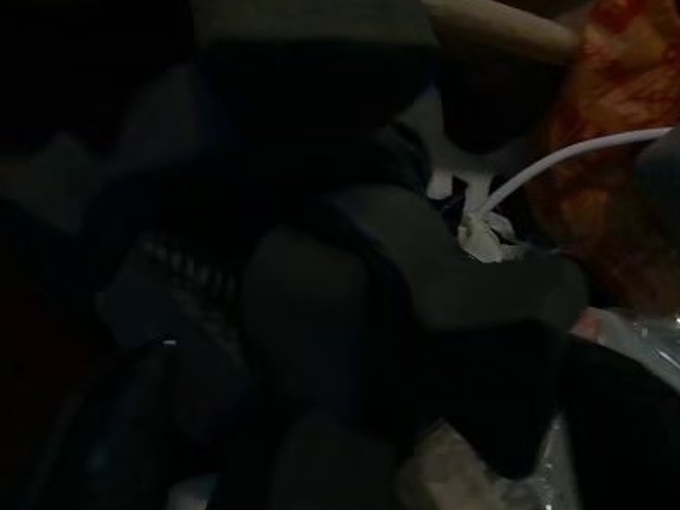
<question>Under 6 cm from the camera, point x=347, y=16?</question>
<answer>no</answer>
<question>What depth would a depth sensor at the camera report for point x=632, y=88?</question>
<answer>21.1 cm</answer>
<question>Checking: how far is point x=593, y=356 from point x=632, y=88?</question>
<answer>13.9 cm</answer>
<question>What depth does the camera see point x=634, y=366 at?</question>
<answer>9.4 cm</answer>
